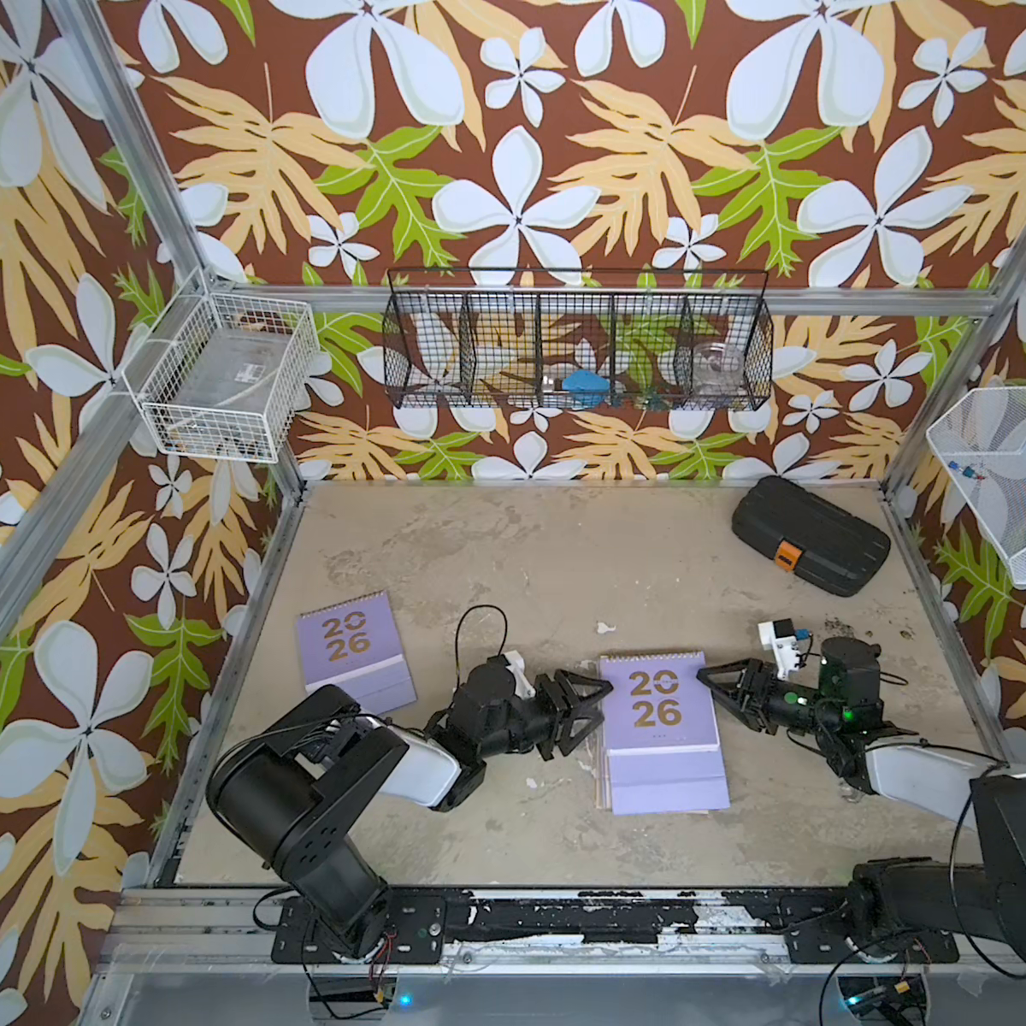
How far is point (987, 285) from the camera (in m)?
0.95
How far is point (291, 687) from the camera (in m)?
0.96
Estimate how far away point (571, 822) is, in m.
0.84
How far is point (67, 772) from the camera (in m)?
0.69
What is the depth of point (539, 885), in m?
0.80
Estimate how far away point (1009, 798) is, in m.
0.46
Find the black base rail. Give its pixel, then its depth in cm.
(815, 925), 75.6 cm
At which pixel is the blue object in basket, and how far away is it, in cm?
(588, 391), 94.5 cm
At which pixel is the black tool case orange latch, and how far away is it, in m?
(832, 548), 1.061 m
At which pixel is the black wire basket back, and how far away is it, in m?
(499, 339), 1.009 m
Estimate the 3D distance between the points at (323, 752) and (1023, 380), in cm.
105.3
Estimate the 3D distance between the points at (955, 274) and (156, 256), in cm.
114.6
